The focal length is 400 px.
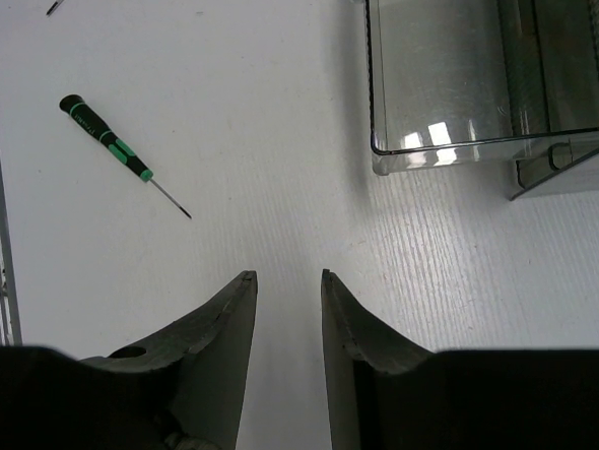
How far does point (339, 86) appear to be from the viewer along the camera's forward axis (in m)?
0.312

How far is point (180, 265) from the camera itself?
0.313 meters

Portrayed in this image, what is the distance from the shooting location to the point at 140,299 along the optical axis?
31.5 cm

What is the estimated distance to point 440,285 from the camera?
0.280 meters

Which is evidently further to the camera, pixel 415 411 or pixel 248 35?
pixel 248 35

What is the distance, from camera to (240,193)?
31.4cm

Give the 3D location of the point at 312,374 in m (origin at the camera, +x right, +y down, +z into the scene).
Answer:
(0.009, 0.109, 0.286)

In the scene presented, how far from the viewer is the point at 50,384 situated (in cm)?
3.5

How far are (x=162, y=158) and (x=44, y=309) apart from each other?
15.9 centimetres

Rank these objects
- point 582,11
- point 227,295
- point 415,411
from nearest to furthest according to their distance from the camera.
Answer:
point 415,411, point 227,295, point 582,11

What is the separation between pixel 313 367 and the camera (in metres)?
0.286

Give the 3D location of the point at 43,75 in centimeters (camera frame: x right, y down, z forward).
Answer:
(-22.8, -13.3, 35.8)

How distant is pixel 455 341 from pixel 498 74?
198mm

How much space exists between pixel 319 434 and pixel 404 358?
0.798 ft

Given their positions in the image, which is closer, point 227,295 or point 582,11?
point 227,295

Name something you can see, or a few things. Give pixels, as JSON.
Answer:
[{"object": "pulled-out clear drawer", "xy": [467, 140]}]

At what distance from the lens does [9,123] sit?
357 mm

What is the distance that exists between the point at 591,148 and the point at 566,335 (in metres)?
0.134
